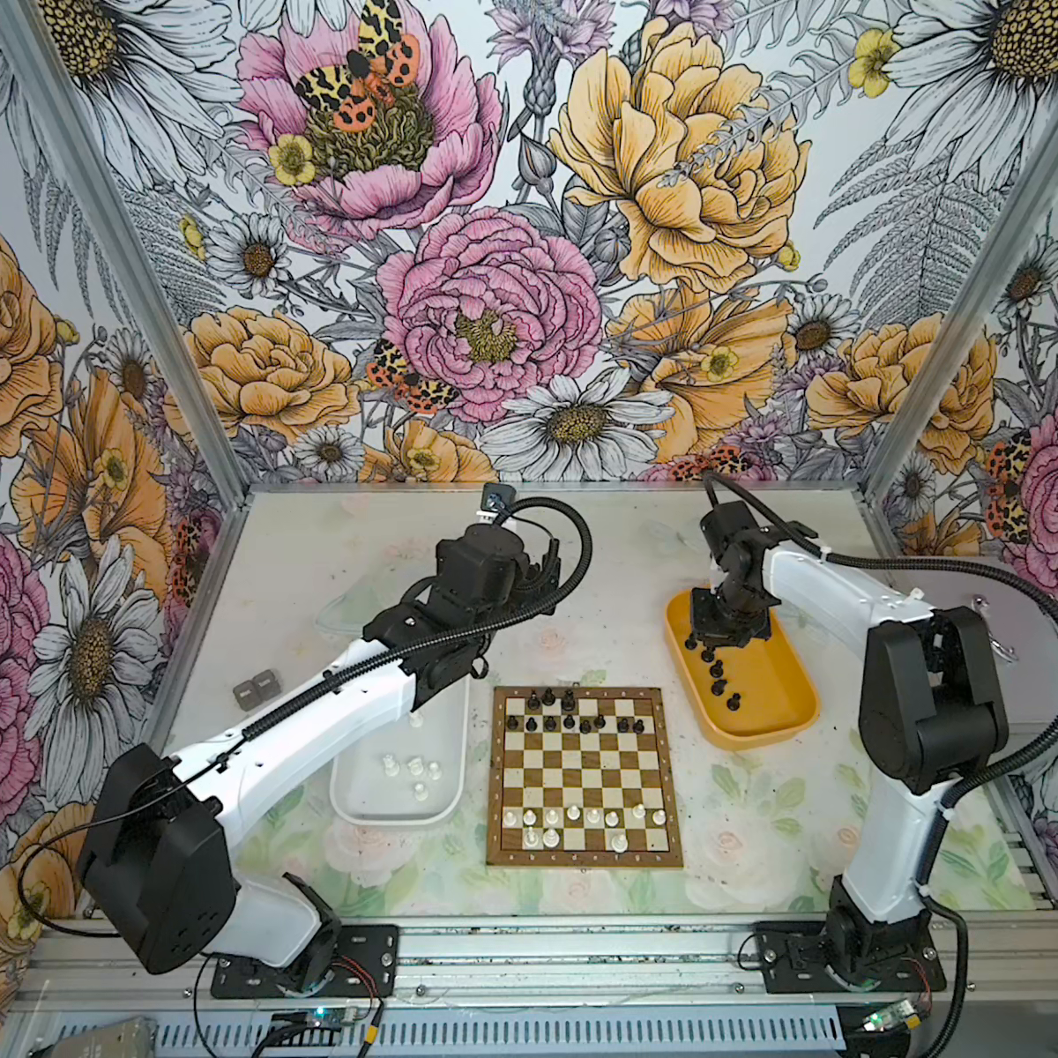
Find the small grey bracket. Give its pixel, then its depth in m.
(264, 682), 0.962 m
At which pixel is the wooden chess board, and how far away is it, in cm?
(578, 777), 87.9 cm
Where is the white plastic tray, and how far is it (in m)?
(411, 771), 0.887 m
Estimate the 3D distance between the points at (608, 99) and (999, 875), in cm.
105.9
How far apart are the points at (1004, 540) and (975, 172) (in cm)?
49.8
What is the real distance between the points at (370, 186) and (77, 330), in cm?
41.7
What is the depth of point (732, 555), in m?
0.750
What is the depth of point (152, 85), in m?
0.801
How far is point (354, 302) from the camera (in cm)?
101.2
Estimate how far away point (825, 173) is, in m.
0.880
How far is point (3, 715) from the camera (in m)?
0.722
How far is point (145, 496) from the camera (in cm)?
99.5
